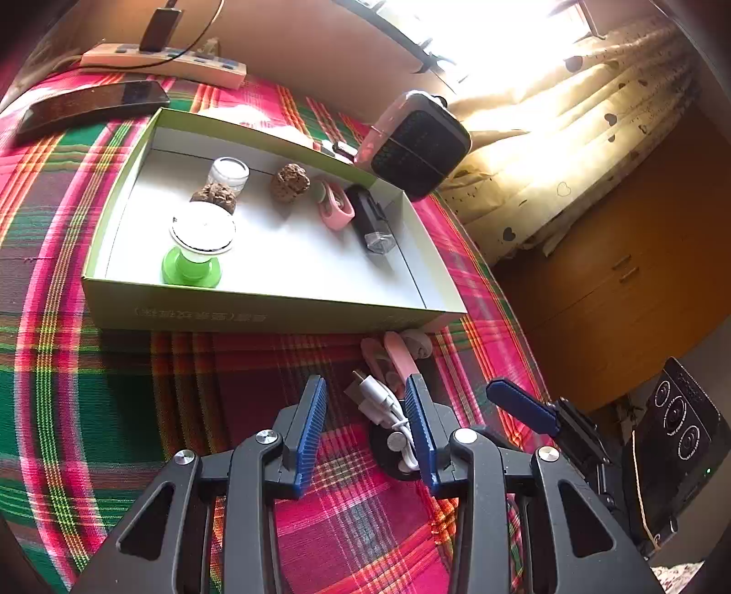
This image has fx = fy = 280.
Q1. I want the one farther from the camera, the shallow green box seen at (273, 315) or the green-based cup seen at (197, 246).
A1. shallow green box

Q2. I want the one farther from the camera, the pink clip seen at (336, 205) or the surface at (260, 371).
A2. pink clip seen at (336, 205)

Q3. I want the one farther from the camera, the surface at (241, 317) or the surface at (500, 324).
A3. surface at (500, 324)

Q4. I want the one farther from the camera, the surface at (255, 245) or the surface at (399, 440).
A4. surface at (255, 245)

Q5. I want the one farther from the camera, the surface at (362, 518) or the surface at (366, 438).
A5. surface at (366, 438)

